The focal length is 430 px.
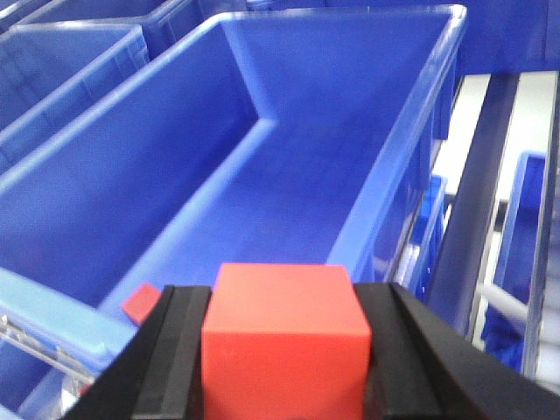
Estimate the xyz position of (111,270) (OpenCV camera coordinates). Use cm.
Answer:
(-20.5, 9.3, 52.7)

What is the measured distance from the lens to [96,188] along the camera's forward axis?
1.614ft

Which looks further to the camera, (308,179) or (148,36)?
(148,36)

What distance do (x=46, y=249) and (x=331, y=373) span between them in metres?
0.44

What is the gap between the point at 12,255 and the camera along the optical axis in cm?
42.2

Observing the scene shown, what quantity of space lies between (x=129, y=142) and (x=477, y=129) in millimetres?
434

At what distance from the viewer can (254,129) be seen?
2.304 feet

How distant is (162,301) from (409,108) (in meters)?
0.32

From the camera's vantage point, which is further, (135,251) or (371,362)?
(135,251)

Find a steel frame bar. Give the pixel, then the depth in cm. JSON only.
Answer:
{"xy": [477, 192], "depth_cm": 47.7}

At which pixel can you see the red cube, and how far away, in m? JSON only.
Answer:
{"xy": [283, 346], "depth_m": 0.086}

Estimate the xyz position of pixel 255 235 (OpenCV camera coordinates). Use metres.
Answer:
(-0.031, 0.050, 0.528)

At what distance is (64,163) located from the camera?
17.82 inches

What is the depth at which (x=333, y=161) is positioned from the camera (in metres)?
0.60

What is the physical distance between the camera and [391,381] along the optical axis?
0.253ft

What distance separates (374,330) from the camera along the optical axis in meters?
0.09

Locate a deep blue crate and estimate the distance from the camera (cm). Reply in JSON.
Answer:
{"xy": [289, 175], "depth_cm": 59.9}

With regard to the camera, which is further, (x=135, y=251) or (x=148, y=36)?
(x=148, y=36)

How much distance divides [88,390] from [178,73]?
0.54 meters

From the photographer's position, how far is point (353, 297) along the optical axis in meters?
0.10
